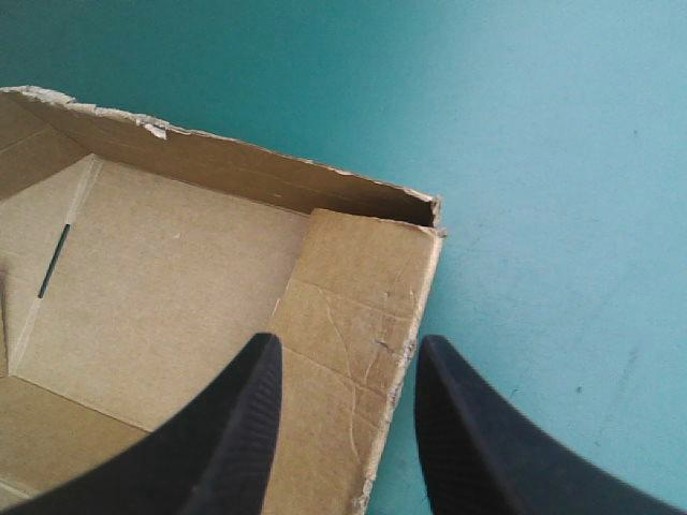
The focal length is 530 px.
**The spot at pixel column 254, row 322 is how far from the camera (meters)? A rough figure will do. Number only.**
0.37

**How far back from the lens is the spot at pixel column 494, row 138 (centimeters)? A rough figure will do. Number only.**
37

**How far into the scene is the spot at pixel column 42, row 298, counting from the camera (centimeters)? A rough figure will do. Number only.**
38

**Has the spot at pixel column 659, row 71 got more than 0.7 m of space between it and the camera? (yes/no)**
No

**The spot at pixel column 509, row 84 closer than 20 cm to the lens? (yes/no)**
No

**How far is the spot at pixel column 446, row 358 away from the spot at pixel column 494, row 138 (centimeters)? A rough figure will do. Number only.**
29

